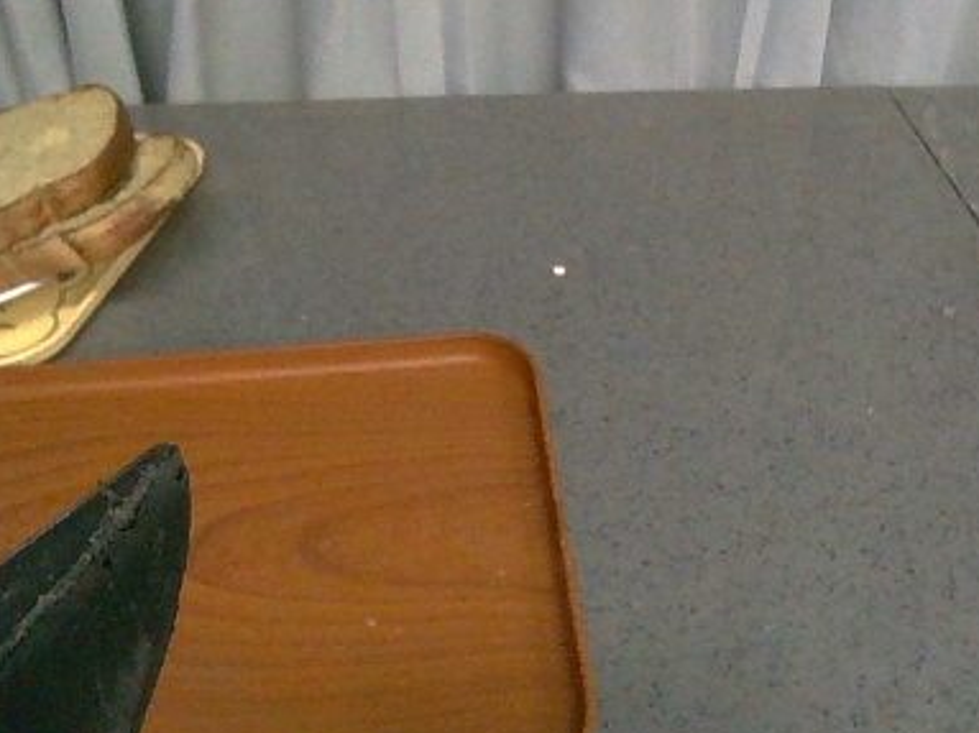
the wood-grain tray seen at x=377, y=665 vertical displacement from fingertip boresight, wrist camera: 0.23 meters down.
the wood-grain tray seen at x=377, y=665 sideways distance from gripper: 0.06 meters to the left.
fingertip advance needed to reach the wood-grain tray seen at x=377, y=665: 0.15 meters.
